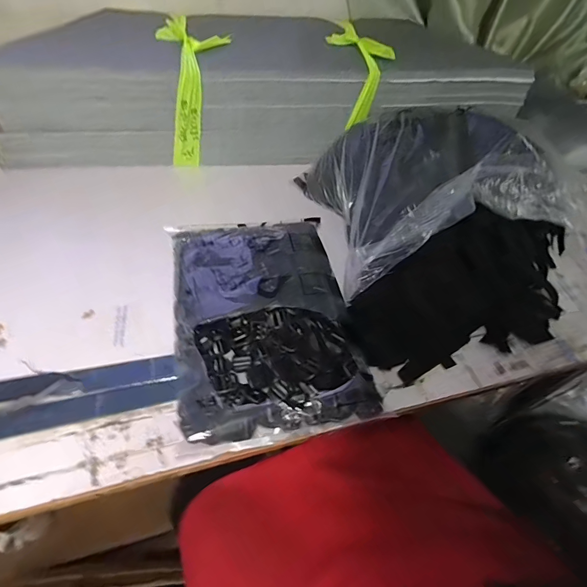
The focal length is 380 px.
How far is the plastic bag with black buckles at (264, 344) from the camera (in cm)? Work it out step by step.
Edge pixels: (276, 223), (278, 431)
Physical size: about 32.9 cm
Apparent size = sqrt((278 - 276)^2 + (431 - 223)^2) = 208 px
Depth = focal length * physical size / apparent size = 380 * 32.9 / 208 = 60.1 cm
